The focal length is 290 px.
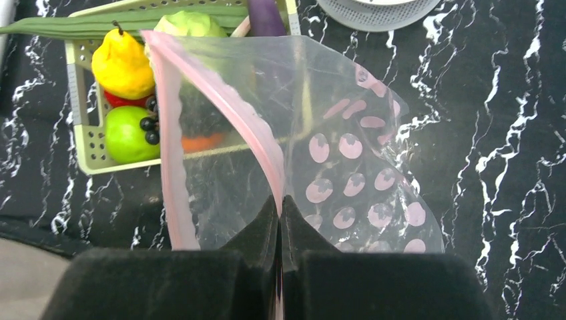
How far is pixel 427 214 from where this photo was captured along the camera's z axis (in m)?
0.378

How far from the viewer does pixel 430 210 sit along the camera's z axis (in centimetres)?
37.9

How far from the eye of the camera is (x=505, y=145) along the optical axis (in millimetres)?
369

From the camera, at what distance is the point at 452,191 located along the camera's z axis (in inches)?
14.82

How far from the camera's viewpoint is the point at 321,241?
0.289ft

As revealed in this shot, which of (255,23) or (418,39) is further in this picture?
(418,39)

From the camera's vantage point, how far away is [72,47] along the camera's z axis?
364 millimetres

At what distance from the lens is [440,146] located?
0.380 metres

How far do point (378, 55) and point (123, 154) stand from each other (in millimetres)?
361

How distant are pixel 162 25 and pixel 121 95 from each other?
107 millimetres

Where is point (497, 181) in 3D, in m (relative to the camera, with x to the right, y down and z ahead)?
(0.276, 0.024, 0.369)

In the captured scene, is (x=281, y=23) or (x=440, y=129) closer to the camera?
(x=281, y=23)

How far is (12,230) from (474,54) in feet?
2.439

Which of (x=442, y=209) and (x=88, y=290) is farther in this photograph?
(x=442, y=209)

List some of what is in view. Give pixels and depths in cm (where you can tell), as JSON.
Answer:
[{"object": "clear zip-top bag", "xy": [348, 153]}, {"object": "green apple", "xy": [127, 137], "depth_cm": 35.5}, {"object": "cabbage", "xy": [189, 23], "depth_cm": 30.9}, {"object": "pale-green basket", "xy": [76, 127], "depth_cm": 36.1}]

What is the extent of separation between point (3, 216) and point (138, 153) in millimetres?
310

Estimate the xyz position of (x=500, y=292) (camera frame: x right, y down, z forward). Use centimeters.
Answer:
(27.6, 16.5, 36.4)

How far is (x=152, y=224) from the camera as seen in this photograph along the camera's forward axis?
432 millimetres
